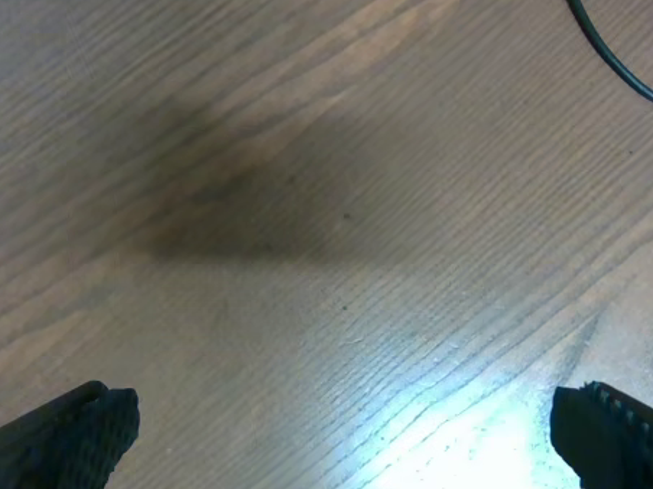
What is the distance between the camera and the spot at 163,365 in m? 0.246
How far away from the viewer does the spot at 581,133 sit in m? 0.253
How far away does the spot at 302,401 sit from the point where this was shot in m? 0.242
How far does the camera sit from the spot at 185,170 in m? 0.259
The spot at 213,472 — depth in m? 0.239
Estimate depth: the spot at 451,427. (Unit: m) 0.238
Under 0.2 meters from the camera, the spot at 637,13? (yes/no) No
